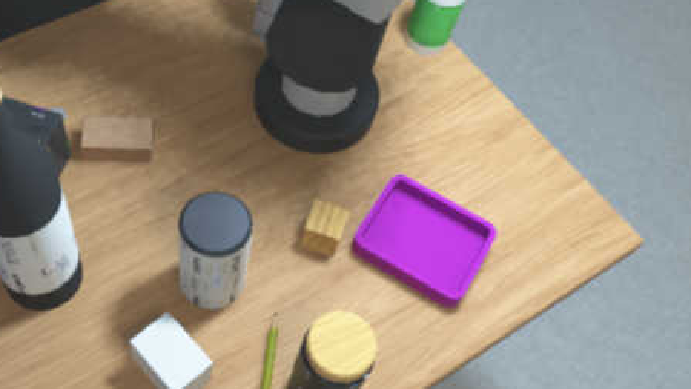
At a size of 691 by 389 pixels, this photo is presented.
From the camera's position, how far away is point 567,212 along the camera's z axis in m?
0.893

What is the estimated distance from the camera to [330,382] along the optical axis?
0.624m

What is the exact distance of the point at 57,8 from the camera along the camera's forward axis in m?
1.183

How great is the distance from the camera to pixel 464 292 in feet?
2.602

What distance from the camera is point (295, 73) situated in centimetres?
78.5

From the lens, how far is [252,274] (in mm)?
786

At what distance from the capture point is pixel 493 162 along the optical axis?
913 millimetres
